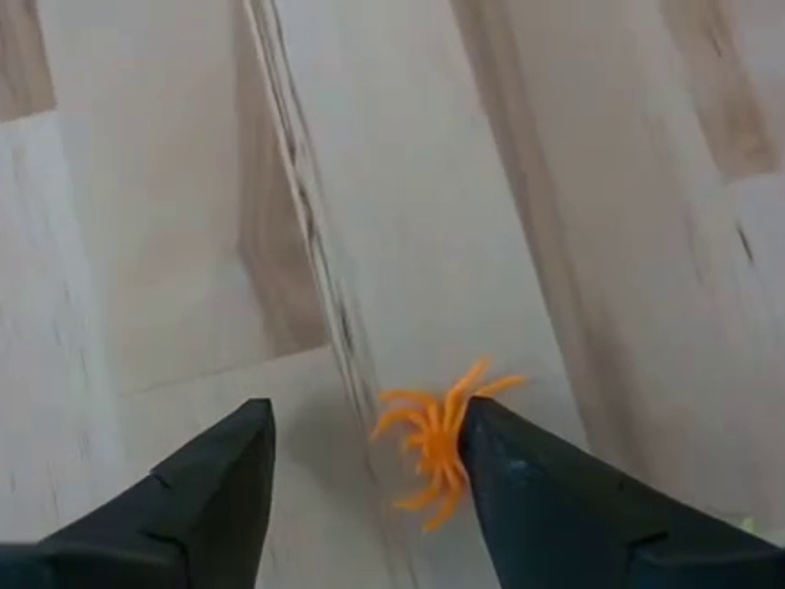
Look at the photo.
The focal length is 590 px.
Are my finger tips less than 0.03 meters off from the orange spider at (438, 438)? Yes.
